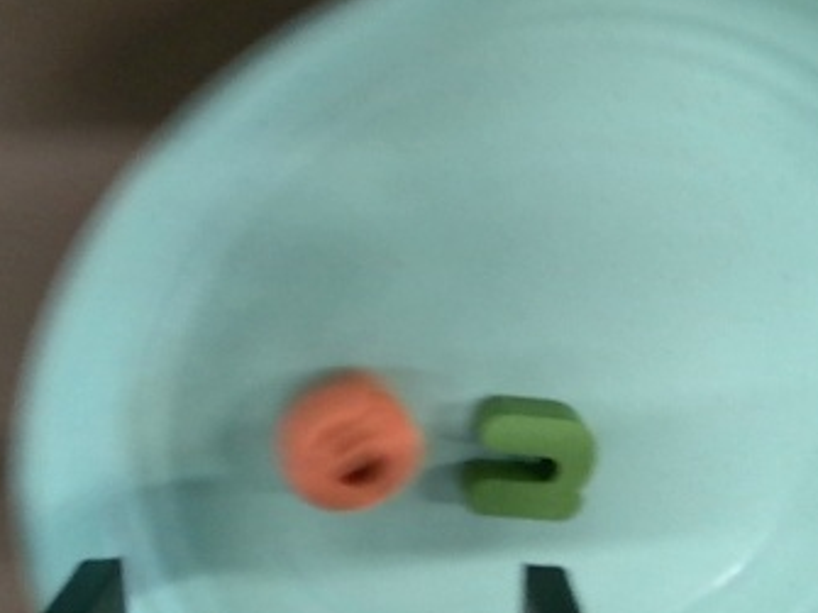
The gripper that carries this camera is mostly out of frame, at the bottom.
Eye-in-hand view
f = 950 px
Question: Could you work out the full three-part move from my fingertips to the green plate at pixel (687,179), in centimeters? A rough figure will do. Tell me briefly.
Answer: 7 centimetres right, 7 centimetres up and 2 centimetres forward.

